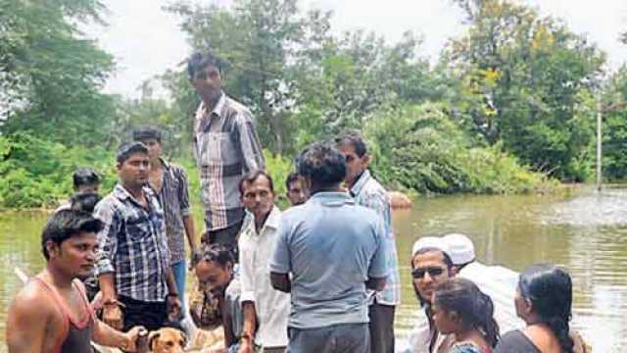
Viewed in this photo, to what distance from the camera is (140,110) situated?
111 ft

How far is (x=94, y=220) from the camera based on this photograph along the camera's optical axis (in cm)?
295

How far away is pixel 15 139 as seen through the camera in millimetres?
22328

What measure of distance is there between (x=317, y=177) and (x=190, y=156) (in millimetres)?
23995

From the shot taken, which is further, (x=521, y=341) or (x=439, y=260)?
(x=439, y=260)

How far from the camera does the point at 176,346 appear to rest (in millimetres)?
4348

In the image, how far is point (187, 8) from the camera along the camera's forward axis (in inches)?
1126

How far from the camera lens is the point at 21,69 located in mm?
23531

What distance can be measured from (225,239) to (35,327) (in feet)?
7.97

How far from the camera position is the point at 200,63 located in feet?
16.1

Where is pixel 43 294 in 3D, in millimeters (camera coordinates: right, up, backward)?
(-870, -381, -2746)

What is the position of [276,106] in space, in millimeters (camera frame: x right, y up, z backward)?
(-1259, 2401, -29188)

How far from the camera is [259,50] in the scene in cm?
2794

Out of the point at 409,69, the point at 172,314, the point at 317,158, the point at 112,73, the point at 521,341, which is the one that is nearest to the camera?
the point at 521,341

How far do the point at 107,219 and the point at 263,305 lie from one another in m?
0.89

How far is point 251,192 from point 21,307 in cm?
169

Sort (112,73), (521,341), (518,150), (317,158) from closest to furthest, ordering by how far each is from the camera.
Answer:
(521,341), (317,158), (112,73), (518,150)

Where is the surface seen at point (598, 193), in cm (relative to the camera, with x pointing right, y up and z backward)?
(1031, -62, -3084)

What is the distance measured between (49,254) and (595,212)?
19741mm

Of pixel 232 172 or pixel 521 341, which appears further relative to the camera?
pixel 232 172

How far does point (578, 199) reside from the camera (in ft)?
89.5

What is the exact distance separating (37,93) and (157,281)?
21.6 metres

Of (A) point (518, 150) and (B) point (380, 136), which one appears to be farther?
(A) point (518, 150)
